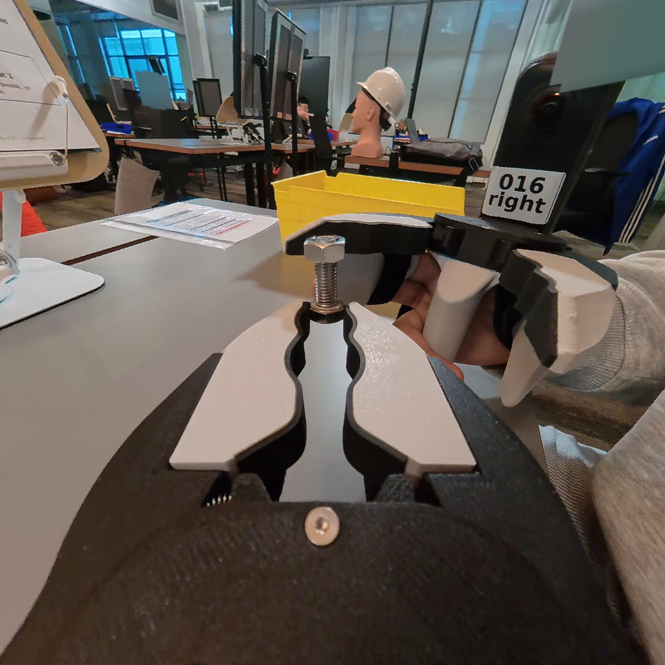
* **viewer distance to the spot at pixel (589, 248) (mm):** 3057
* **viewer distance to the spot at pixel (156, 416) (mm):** 74
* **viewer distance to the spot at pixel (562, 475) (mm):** 254
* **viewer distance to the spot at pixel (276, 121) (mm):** 3738
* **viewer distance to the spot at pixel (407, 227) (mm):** 152
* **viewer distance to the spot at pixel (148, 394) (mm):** 227
